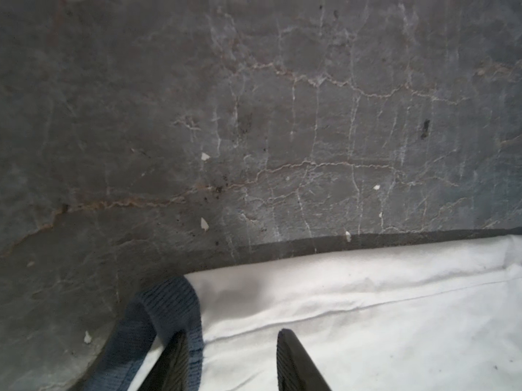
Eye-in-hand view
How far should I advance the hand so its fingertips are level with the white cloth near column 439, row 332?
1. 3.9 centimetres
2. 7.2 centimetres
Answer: 1
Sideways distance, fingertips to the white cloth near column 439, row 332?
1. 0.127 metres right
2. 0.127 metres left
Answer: 1
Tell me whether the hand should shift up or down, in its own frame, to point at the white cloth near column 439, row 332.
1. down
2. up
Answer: 1
